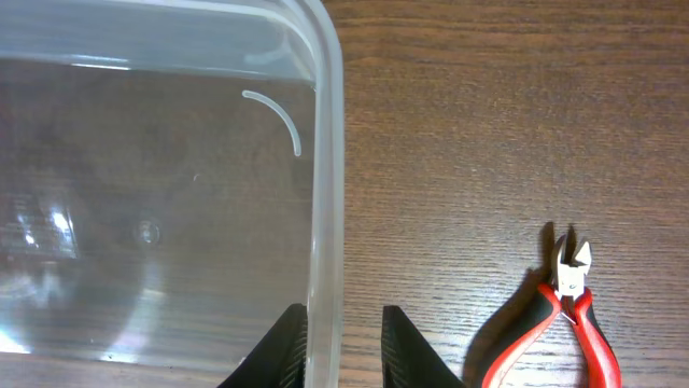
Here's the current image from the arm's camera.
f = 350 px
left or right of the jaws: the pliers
Right.
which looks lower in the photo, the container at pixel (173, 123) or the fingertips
The fingertips.
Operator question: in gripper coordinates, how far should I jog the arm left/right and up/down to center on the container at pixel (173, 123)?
8.2 centimetres left, 3.1 centimetres up.
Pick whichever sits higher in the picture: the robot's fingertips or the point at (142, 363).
The robot's fingertips.
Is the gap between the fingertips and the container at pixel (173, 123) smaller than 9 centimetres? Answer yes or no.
No.
